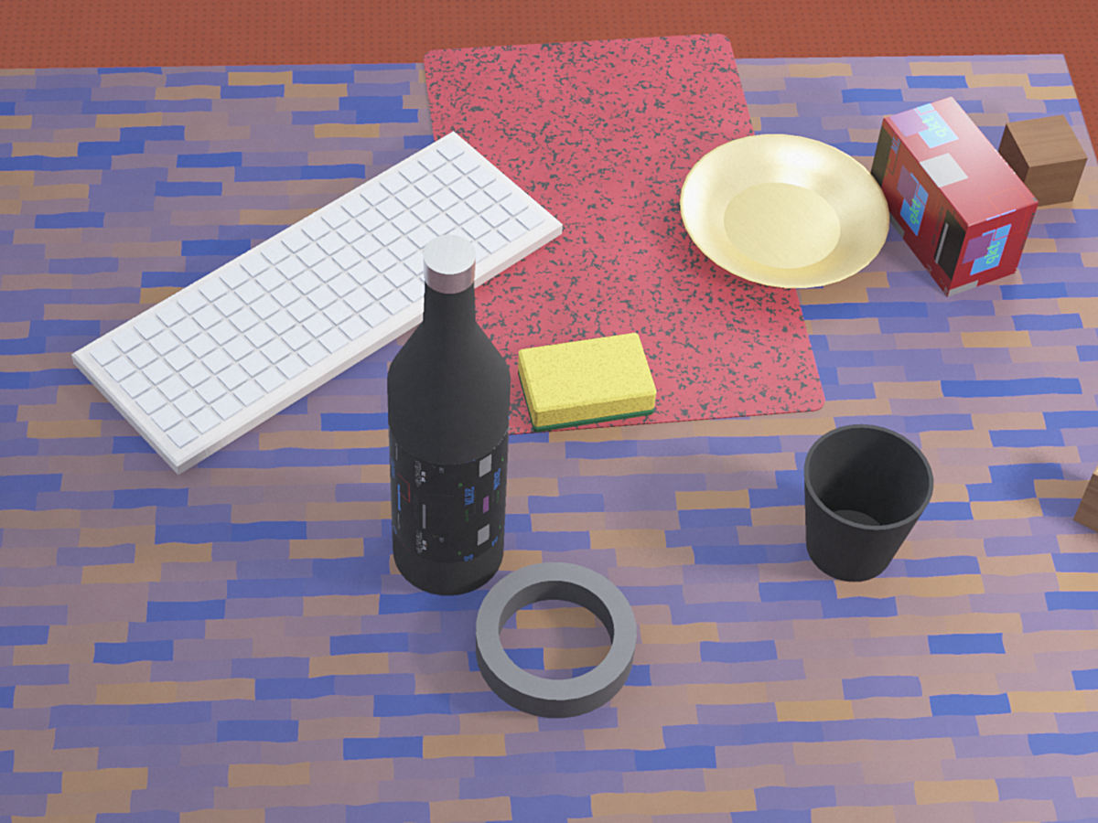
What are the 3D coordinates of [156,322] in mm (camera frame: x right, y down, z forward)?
(-285, -65, 1494)

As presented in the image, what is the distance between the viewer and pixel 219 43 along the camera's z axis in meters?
2.805

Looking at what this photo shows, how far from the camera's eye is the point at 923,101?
66.75 inches

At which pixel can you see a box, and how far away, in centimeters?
[952,196], 151.8 centimeters

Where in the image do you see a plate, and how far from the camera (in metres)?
(784, 210), 1.606 metres

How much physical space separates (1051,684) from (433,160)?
2.026 ft

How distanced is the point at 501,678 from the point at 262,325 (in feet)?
1.127

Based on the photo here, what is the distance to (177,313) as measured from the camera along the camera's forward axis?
150.0 cm

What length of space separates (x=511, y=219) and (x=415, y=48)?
130.2 centimetres

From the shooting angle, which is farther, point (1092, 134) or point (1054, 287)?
point (1092, 134)

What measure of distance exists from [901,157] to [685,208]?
168mm

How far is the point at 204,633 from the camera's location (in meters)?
1.358

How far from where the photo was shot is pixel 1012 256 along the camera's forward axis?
5.121 ft

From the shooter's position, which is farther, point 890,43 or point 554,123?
point 890,43

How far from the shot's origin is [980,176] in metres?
1.531

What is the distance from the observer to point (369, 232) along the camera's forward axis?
1.560 meters

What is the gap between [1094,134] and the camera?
2.766 metres

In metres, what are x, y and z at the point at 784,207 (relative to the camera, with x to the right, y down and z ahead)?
(0.184, -0.160, 1.608)
